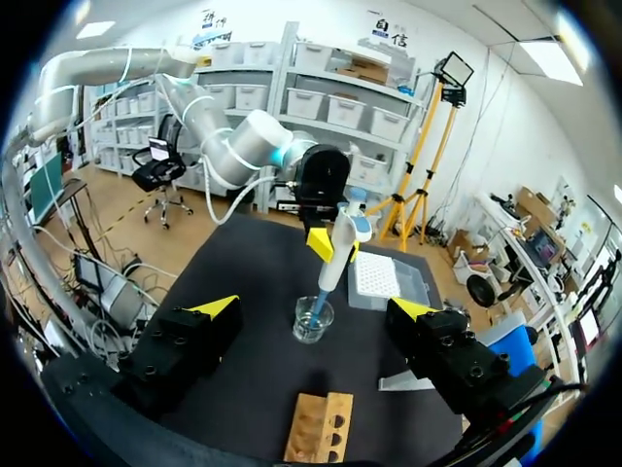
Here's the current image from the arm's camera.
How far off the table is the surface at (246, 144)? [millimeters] It's 278 millimeters up.
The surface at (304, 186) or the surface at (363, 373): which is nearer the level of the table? The surface at (363, 373) is lower.
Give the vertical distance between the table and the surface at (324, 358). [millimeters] It's 0 millimeters up.
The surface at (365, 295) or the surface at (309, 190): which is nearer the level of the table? The surface at (365, 295) is lower.
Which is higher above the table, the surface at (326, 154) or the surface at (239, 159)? The surface at (326, 154) is higher.
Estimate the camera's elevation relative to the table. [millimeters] The camera is at 385 millimeters.
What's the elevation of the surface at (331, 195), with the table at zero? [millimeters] Its height is 249 millimeters.
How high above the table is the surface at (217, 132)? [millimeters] It's 288 millimeters up.
